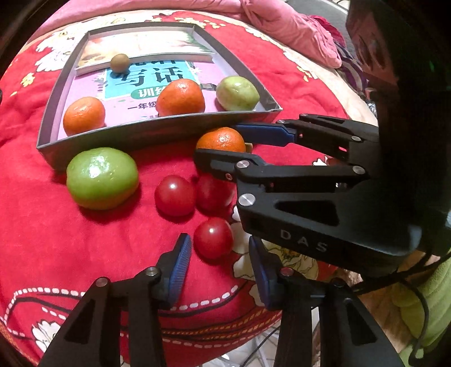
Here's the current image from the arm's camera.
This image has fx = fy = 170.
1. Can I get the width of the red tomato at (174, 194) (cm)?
Width-wise, the red tomato at (174, 194) comes in at 2.9 cm.
